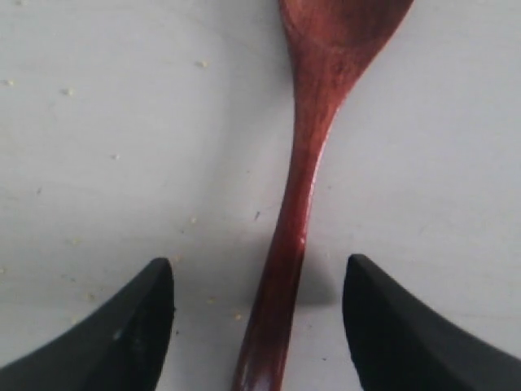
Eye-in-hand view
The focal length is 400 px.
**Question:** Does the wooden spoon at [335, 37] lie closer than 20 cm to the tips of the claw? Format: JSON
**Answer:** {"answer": true}

